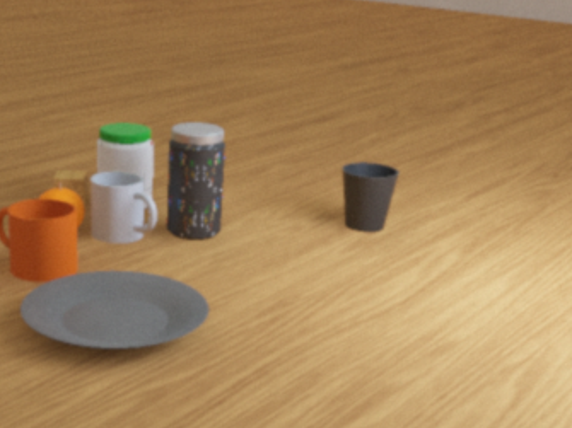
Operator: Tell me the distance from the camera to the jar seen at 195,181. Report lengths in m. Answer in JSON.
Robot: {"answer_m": 1.27}
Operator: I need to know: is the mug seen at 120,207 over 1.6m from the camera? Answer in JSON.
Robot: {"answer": false}
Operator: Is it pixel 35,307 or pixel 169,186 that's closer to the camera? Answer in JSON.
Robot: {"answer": "pixel 35,307"}
